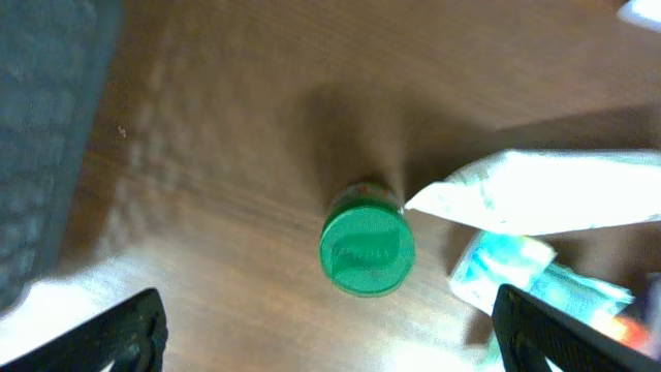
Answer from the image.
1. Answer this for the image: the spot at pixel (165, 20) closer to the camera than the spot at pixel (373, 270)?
nope
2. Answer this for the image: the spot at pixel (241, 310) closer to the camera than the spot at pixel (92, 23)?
nope
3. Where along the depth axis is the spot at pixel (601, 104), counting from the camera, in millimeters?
275 millimeters
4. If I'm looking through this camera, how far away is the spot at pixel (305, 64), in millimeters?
288 millimeters
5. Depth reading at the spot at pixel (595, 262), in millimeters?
302 millimeters
